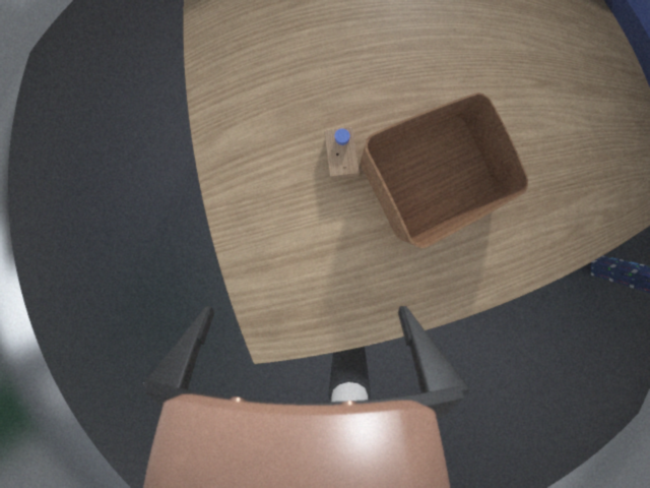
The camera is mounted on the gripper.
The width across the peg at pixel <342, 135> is 2.5 centimeters.
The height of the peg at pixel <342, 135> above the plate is 1.7 centimeters.
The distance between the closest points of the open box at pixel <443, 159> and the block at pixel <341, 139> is 0.7 centimeters.
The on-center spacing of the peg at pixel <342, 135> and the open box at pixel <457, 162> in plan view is 17.7 centimeters.
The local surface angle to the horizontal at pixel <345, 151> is 0 degrees.
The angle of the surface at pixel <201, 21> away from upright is 90 degrees.
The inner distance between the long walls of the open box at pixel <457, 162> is 17.1 centimeters.
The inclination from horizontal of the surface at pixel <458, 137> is 0 degrees.
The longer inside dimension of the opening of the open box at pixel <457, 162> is 23.0 centimeters.
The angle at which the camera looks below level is 82 degrees.
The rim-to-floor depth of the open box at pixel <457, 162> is 10.7 centimeters.
